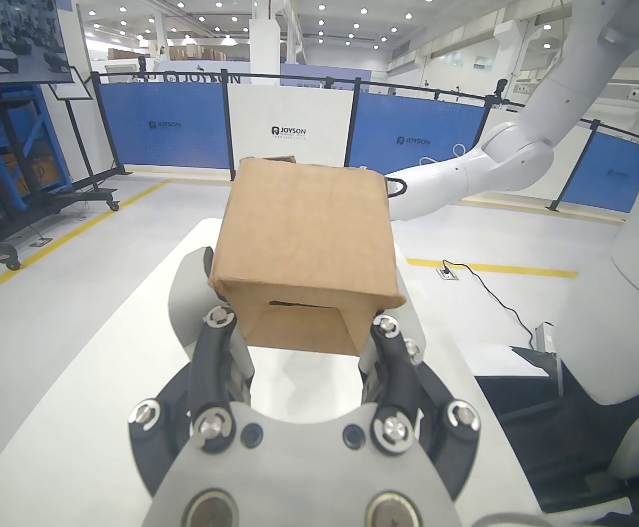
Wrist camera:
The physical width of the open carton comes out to 8 centimeters.
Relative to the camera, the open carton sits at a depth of 10 centimeters.
